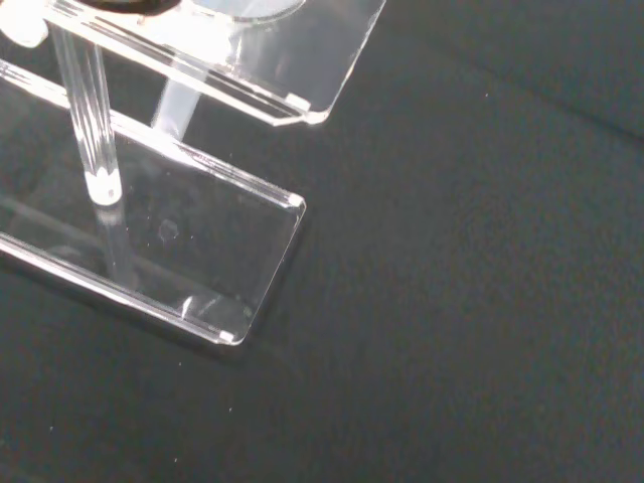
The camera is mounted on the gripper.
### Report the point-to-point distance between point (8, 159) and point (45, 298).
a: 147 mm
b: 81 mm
b

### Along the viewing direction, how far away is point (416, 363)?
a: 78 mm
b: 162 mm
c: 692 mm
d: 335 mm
d

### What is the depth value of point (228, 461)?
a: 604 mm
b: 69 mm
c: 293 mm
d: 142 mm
c

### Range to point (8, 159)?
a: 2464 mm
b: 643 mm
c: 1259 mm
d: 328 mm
d

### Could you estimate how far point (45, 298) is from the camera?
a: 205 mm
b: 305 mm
b

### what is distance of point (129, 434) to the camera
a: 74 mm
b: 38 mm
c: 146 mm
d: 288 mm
d

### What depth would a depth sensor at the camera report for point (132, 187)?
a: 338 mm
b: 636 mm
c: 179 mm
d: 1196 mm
a

